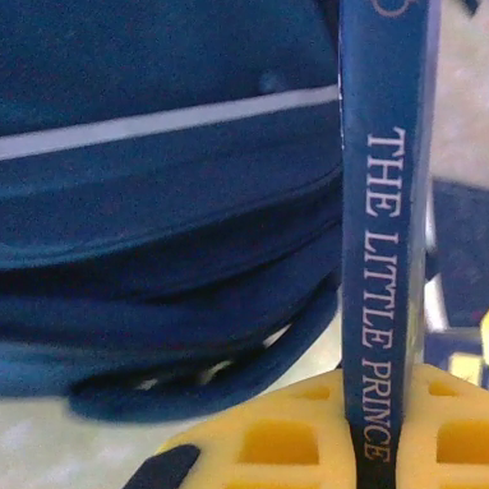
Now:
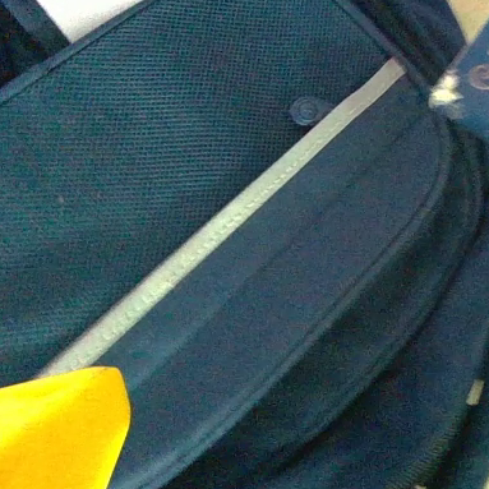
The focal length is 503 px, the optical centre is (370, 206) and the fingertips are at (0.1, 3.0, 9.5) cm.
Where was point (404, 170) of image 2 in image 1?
[323, 150]
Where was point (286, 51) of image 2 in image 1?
[274, 40]
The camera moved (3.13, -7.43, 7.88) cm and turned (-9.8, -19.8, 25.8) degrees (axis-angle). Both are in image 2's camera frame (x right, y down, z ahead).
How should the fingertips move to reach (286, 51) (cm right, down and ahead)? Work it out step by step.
In image 1: (274, 40)
Lens distortion: small
Corrected for the turn = (274, 40) rotated by (9.8, 19.8, -25.8) degrees = (358, -30)
Shift in y = -30 - 51 = -81 px
Pixels from centre = -30 - 206 = -236 px
Depth = (focal length * move down - pixels from centre * move ahead) / shift = (503 * (-7.43) - (-236) * 7.88) / (-81) = (-3737.29 - (-1859.68)) / (-81) = -1877.61 / (-81) = 23.2 cm
Right of the camera = (x - centre x) * depth / focal length = (286 - 370) * 23.2 / 503 = -3.9 cm
Down from the camera = (y - centre y) * depth / focal length = (51 - 206) * 23.2 / 503 = -7.1 cm
Offset = (right, down, depth) - fingertips = (-3.9, -7.1, 23.2) - (0.1, 3.0, 9.5) = (-4.0, -10.1, 13.7) cm
Is that point where the fingertips would close? no
